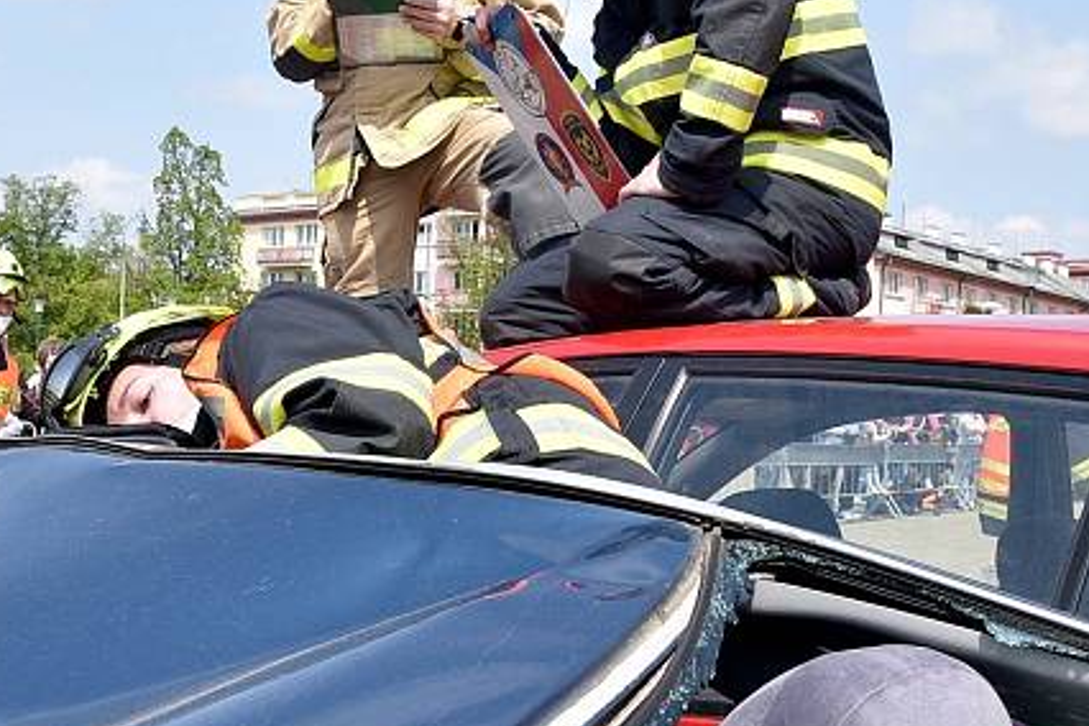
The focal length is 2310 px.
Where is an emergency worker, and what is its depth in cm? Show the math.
Position in the image: (354, 387)
Opposite edges: (62, 356), (614, 417)
Size in the image = √((614 - 62)² + (417 - 356)²) = 555 px
Real size ≈ 67.8 cm
Distance = focal length × real size / size in the image = 2310 × 67.8 / 555 = 282.2 cm
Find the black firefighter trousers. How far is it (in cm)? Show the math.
Position in the image: (694, 264)
Opposite edges: (489, 300), (878, 228)
Size in the image = √((878 - 489)² + (300 - 228)²) = 396 px
Real size ≈ 59.9 cm
Distance = focal length × real size / size in the image = 2310 × 59.9 / 396 = 349.4 cm
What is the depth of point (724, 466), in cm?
297.9
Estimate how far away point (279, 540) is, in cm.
214.2
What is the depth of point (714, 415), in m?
3.00
